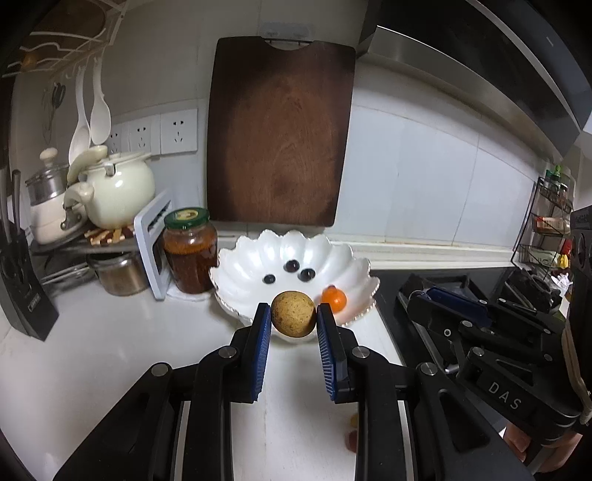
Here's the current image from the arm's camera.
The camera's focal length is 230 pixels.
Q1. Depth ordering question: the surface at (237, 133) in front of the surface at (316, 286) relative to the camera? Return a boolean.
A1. true

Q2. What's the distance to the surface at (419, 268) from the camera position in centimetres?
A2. 53.1

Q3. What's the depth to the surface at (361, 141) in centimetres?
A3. 42.1

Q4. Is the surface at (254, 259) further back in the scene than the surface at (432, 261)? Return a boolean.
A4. false

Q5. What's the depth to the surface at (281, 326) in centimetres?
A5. 11.7

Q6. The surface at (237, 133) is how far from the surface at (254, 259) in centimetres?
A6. 25.0

